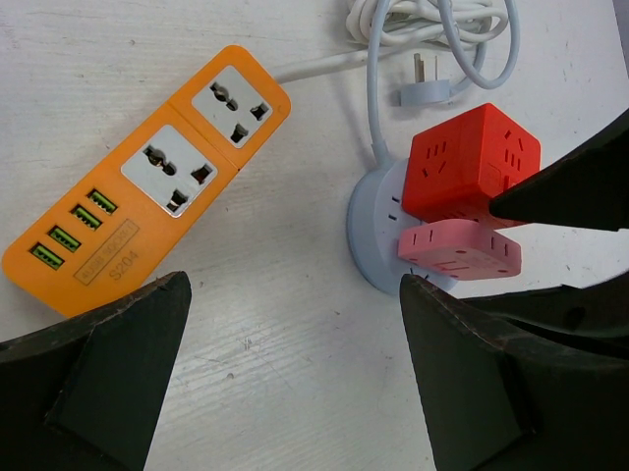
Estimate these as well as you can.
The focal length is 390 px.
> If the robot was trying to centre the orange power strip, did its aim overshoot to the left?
No
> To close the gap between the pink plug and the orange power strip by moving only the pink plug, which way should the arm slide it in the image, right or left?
Left
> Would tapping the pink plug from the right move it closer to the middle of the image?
Yes
